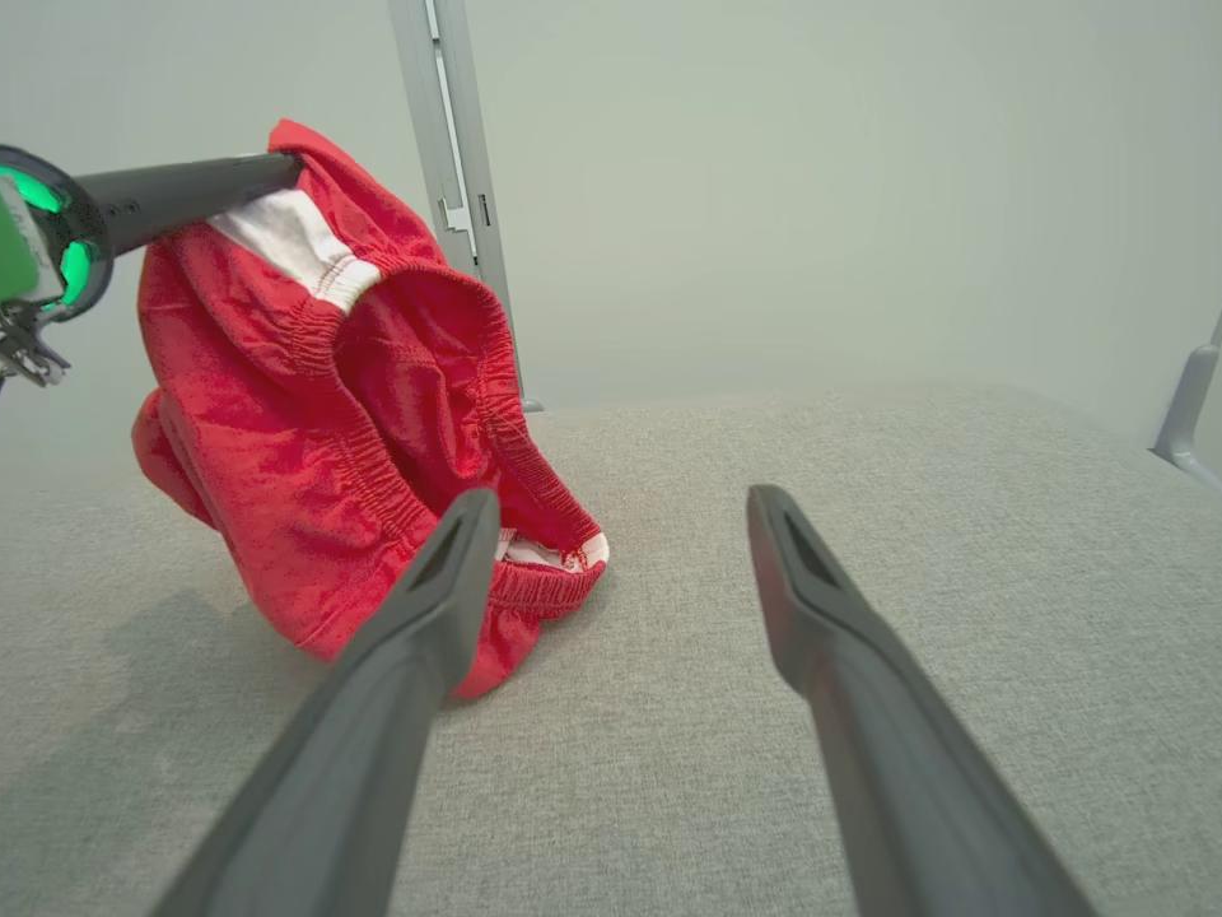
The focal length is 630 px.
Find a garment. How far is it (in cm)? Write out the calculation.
Pixel: (330, 412)
Opposite edges: (230, 553), (497, 302)
Apparent span = sqrt((497 - 230)^2 + (553 - 302)^2) = 366 px
Physical span: about 13.7 cm
Depth = focal length * physical span / apparent span = 630 * 13.7 / 366 = 23.6 cm
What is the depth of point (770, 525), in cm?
9.8
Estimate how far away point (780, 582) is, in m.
0.09
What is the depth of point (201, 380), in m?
0.22
